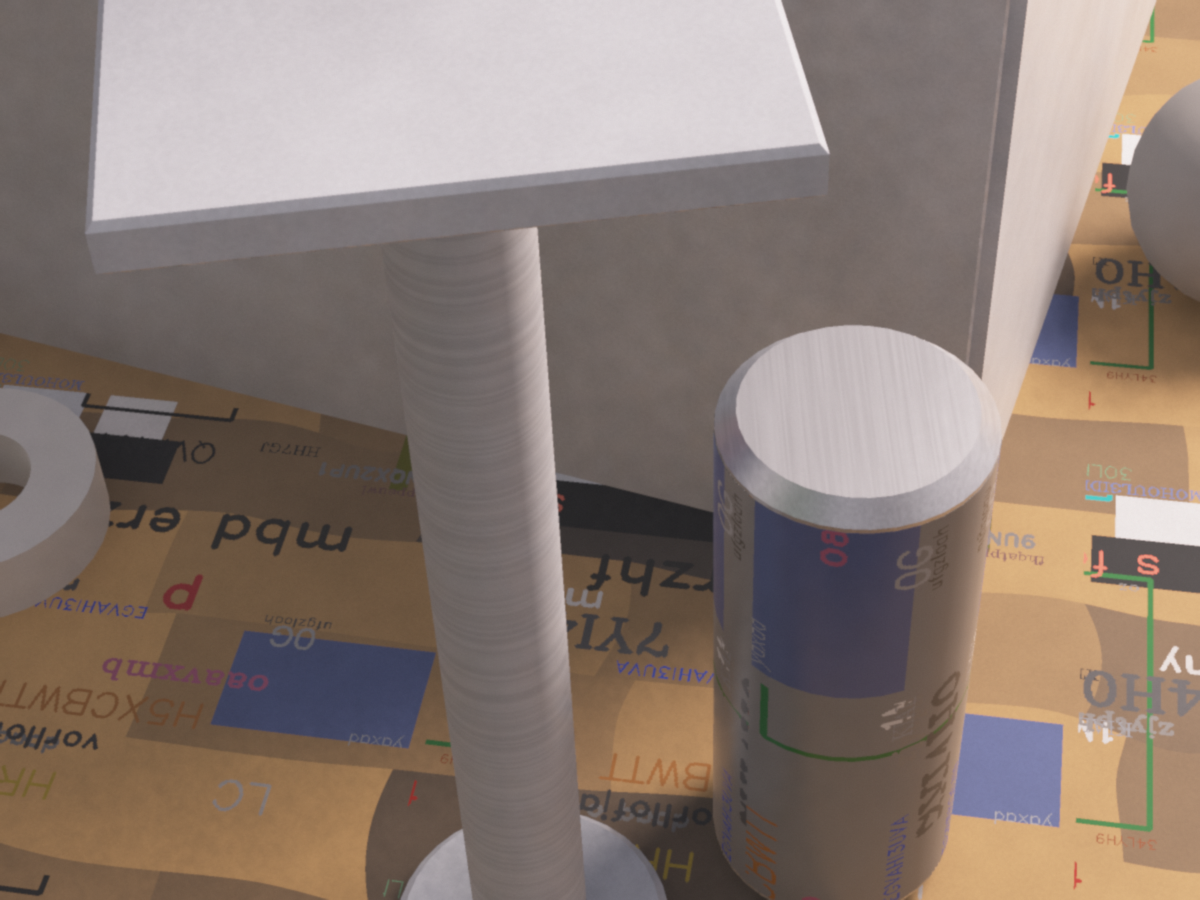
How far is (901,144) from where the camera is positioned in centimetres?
46.9

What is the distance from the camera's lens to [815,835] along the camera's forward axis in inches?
18.19

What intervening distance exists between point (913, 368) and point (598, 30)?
15.8 cm

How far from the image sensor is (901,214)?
48.2cm

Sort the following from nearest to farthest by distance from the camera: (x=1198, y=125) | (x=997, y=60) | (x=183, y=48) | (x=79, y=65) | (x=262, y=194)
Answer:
1. (x=262, y=194)
2. (x=183, y=48)
3. (x=997, y=60)
4. (x=79, y=65)
5. (x=1198, y=125)

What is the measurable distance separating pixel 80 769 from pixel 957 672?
213mm

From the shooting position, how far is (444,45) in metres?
0.272

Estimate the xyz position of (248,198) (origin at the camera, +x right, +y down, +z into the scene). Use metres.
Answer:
(-0.040, -0.029, 0.253)

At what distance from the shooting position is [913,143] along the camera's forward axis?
46.7cm

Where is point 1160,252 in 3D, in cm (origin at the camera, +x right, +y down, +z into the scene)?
(15.1, -5.3, 59.6)

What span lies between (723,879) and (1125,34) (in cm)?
29.5

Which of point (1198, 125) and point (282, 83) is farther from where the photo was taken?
point (1198, 125)

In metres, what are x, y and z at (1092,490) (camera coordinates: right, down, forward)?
(0.127, 0.010, 0.574)

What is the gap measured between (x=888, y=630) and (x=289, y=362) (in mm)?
233

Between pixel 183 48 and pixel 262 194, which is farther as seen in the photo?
pixel 183 48

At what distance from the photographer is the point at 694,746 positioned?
20.53 inches

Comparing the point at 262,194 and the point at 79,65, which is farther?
the point at 79,65

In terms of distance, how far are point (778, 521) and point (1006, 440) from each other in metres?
0.203

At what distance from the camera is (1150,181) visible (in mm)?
591

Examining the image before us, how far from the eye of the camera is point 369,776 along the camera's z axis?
0.519m

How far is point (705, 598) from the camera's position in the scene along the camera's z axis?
1.814 ft

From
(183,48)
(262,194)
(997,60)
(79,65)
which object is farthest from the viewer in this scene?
(79,65)

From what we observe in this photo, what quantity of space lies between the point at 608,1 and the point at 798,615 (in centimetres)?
16.6
